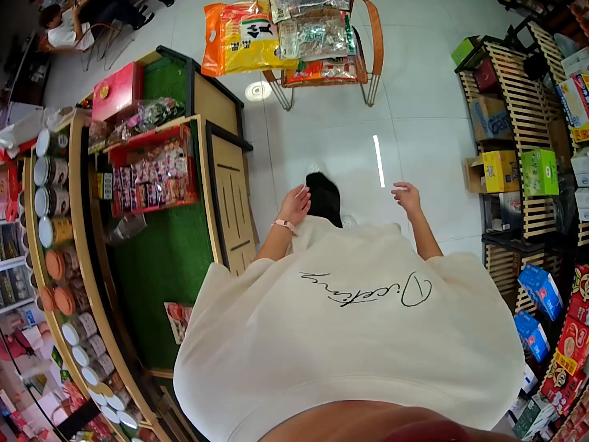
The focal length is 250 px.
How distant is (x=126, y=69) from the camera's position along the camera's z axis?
0.880 metres

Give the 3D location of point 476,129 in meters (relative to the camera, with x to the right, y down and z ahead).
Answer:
(1.120, -0.581, 1.131)

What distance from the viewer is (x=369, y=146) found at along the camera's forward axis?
133.8 cm

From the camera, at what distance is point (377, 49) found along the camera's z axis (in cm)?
80.3

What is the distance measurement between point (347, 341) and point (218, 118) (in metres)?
1.195

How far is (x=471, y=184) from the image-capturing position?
4.075 ft

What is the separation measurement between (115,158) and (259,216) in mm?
917

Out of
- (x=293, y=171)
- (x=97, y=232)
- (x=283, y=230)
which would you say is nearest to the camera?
(x=283, y=230)

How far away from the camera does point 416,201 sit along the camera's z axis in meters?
0.589

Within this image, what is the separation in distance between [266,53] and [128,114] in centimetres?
66.4

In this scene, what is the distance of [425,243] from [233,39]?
3.367ft

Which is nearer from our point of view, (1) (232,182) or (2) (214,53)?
(2) (214,53)

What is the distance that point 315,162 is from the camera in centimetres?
138.3

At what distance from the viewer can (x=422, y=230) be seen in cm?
51.1

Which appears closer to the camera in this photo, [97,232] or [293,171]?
[97,232]

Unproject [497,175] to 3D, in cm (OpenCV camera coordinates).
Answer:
(113.9, -26.8, 100.8)

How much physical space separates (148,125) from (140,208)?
14.07 inches

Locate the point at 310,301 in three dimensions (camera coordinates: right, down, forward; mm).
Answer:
(18, 91, 264)

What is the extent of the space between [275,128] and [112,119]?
976mm

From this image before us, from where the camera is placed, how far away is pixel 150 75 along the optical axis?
99.1 centimetres

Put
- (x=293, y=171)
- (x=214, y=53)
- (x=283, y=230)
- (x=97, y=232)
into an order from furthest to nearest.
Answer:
1. (x=293, y=171)
2. (x=97, y=232)
3. (x=214, y=53)
4. (x=283, y=230)

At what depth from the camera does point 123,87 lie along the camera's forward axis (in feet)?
2.951

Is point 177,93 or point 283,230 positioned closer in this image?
point 283,230
